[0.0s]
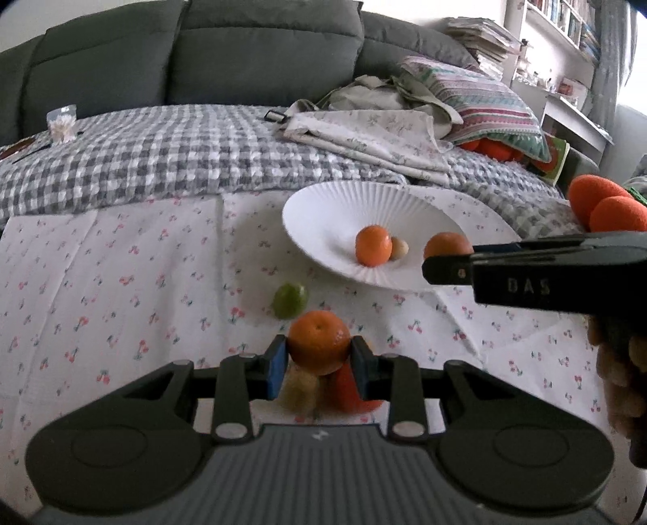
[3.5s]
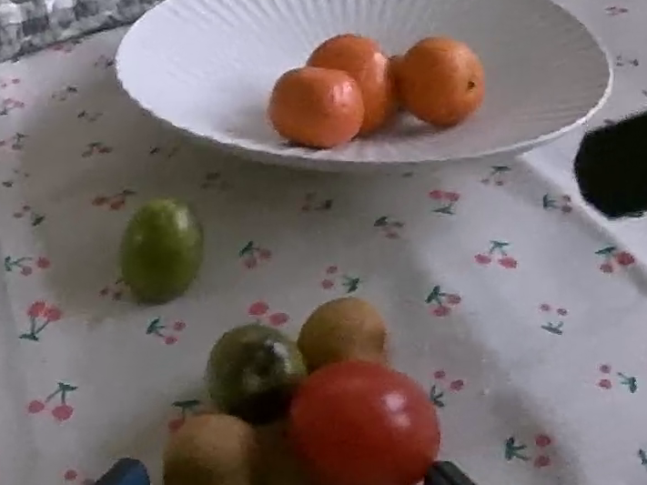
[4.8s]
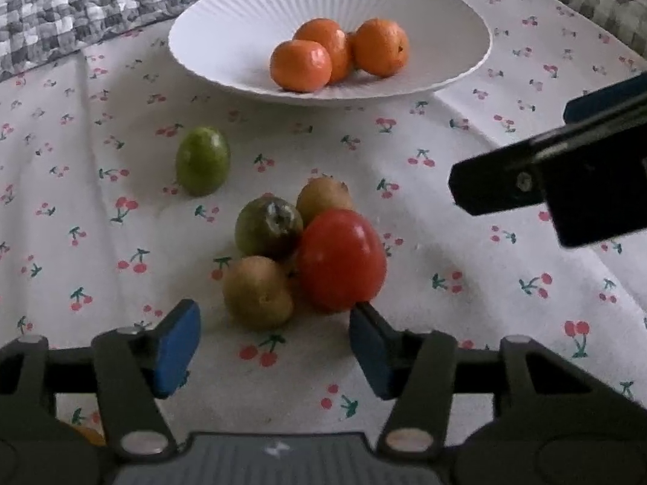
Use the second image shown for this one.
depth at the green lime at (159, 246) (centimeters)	21.4
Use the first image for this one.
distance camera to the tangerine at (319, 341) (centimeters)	14.2
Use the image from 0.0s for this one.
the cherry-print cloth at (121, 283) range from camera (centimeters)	25.7
